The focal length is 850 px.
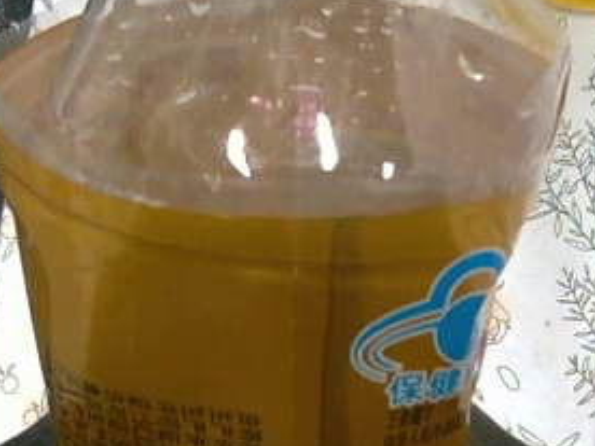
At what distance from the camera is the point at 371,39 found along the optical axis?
0.234 feet

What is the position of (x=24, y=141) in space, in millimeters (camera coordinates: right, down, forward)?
(-23, -7, 72)

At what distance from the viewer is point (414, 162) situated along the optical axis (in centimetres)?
6.8

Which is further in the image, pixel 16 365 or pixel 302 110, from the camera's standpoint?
pixel 16 365

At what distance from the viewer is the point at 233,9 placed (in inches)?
2.84

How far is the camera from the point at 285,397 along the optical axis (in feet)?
0.242

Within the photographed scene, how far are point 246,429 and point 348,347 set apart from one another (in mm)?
13

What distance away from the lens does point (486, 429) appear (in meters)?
0.111

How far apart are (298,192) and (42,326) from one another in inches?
1.23

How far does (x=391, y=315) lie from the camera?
0.233 feet

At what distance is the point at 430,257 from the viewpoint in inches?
2.74

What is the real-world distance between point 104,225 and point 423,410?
0.111 feet

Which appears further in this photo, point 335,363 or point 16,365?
point 16,365

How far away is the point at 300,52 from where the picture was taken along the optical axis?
70mm

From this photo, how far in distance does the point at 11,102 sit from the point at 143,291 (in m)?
0.022

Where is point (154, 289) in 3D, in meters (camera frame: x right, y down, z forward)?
(-0.012, 0.006, 0.070)

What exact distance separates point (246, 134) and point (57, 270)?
0.071 ft

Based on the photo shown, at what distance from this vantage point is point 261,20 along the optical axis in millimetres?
72

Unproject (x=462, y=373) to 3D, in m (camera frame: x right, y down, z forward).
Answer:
(0.016, 0.014, 0.080)

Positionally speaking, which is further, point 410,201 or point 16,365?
point 16,365
